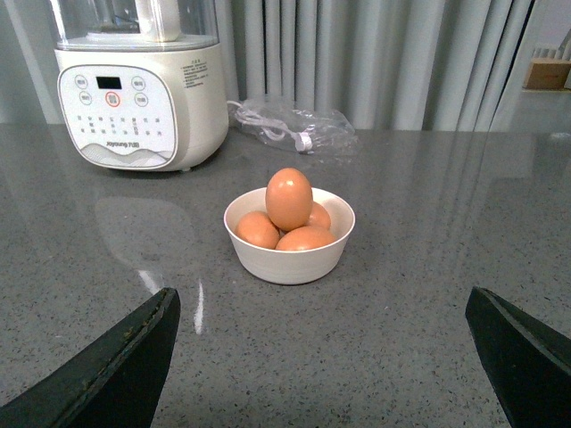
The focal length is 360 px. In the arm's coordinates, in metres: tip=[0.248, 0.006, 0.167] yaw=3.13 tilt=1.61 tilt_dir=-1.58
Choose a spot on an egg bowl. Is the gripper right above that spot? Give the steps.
Egg bowl: pixel (289, 259)
Spot straight below the gripper: below the picture
Offset right in the picture ≈ -0.008 m
Offset up in the picture ≈ 0.152 m
Picture right, in the arm's axes = (cos(yaw), sin(yaw)) = (cos(3.13), sin(3.13)) = (-1.000, 0.012)
Picture up, in the arm's axes = (-sin(yaw), cos(yaw)) = (-0.012, -1.000)
Move = offset right * picture right + offset up * picture up = -0.008 * (-1.000, 0.012) + 0.152 * (-0.012, -1.000) = (0.006, -0.152) m
Target = tip + move = (0.248, 0.006) + (0.006, -0.152) = (0.254, -0.146) m
Distance to move = sqrt(0.006^2 + (-0.152)^2) = 0.152 m
Lined up (within 0.02 m)? 0.152 >= 0.02, so no
